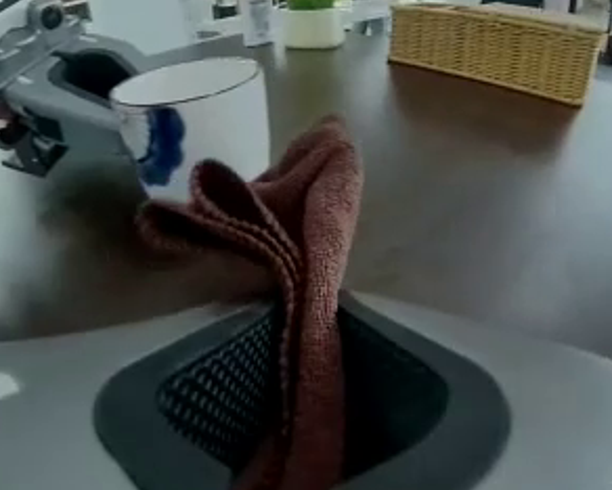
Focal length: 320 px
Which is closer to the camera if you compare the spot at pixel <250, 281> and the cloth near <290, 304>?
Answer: the cloth near <290, 304>
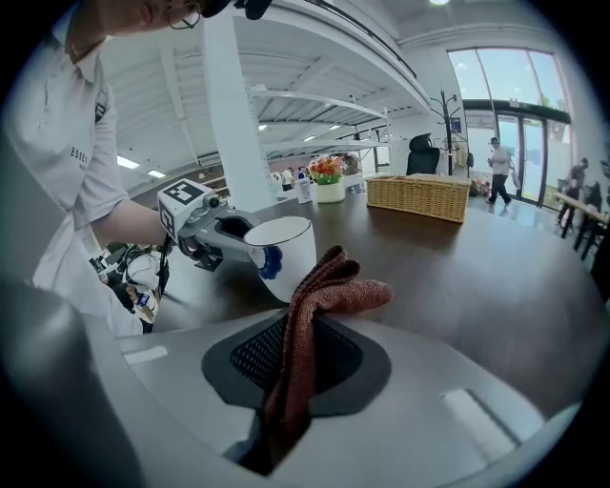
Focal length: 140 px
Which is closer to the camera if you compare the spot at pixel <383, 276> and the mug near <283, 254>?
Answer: the mug near <283, 254>
